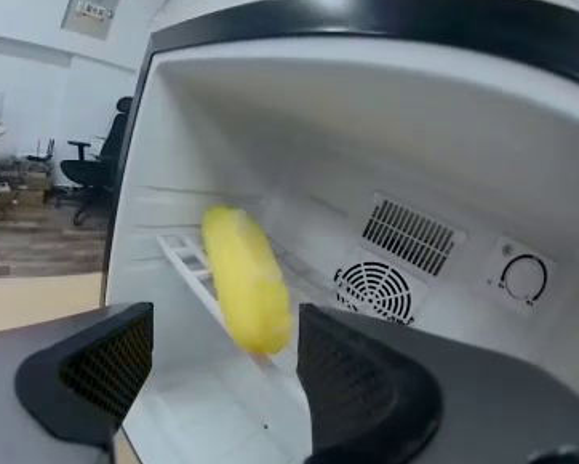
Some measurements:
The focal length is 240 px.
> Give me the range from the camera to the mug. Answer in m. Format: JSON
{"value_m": null}
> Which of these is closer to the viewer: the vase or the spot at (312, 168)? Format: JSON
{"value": null}
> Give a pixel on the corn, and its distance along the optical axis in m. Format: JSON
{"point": [243, 274], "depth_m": 0.141}
